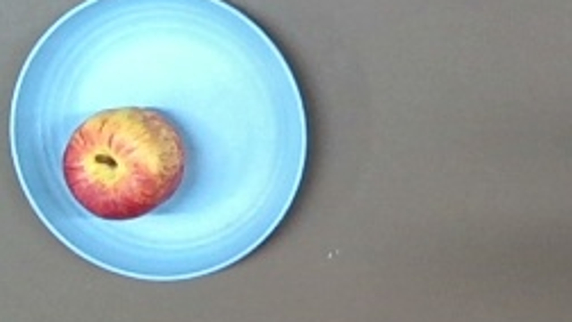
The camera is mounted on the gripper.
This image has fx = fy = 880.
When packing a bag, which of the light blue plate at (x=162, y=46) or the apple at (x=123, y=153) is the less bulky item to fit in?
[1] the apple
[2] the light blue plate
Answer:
1
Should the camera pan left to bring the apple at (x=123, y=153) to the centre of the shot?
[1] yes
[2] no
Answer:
1
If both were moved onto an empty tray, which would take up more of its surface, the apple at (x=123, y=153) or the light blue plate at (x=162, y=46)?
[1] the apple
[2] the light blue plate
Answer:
2
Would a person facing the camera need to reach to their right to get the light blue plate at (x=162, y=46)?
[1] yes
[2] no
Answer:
1
